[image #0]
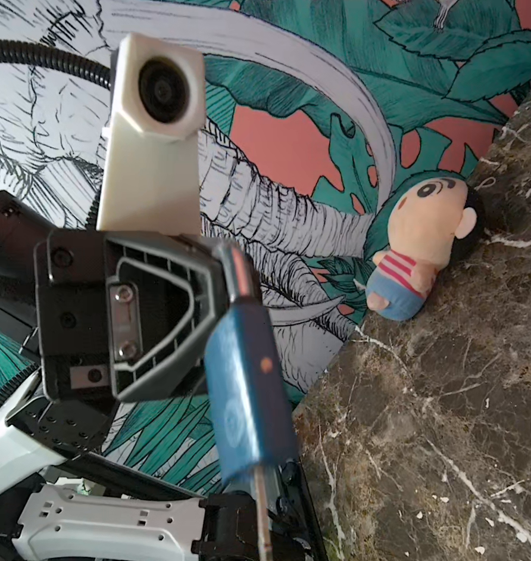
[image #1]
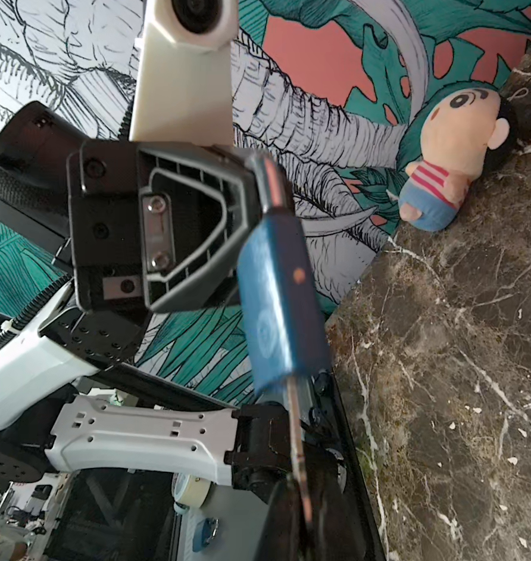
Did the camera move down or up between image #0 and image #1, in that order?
down
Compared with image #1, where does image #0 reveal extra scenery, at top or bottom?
top
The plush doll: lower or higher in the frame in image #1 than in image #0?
higher
